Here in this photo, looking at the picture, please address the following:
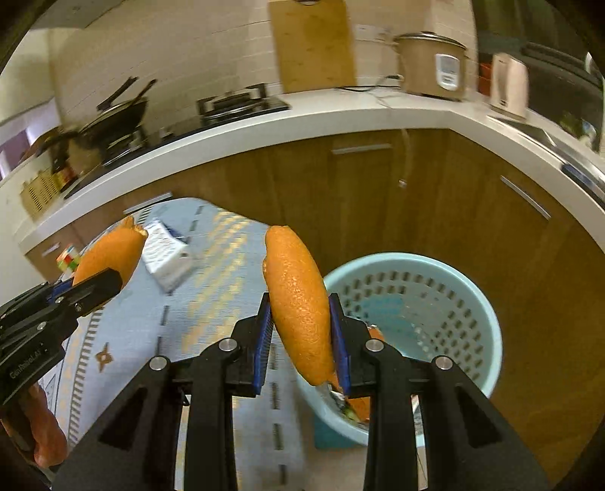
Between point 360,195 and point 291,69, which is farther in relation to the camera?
point 291,69

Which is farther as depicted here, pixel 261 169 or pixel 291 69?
pixel 291 69

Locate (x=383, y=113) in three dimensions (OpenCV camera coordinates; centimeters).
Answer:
(17.0, -27.4, 40.6)

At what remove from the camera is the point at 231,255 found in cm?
28.2

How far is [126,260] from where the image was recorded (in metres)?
0.122

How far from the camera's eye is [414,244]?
715 millimetres

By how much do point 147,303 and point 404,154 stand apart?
58.4 cm

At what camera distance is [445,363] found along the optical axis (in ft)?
0.202

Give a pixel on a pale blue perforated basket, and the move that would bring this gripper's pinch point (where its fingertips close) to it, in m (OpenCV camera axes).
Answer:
(488, 332), offset (0.239, 0.076, 0.083)

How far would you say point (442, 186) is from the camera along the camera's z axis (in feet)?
1.834

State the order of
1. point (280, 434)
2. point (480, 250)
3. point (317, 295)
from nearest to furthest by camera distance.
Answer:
point (317, 295)
point (280, 434)
point (480, 250)

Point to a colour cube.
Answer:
[68, 261]

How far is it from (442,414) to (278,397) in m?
0.166

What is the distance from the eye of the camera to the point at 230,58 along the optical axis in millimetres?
675

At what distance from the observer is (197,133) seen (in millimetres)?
436

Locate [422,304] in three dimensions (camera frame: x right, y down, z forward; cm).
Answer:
(20.5, 9.9, 34.7)

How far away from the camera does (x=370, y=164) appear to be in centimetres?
49.9

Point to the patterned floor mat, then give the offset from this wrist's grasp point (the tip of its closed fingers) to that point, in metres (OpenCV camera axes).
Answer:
(212,272), offset (-0.108, -0.005, 0.134)

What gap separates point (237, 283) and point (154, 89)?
984 millimetres

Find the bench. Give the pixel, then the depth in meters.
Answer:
(340,113), 0.398 meters

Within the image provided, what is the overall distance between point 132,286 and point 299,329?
301 mm
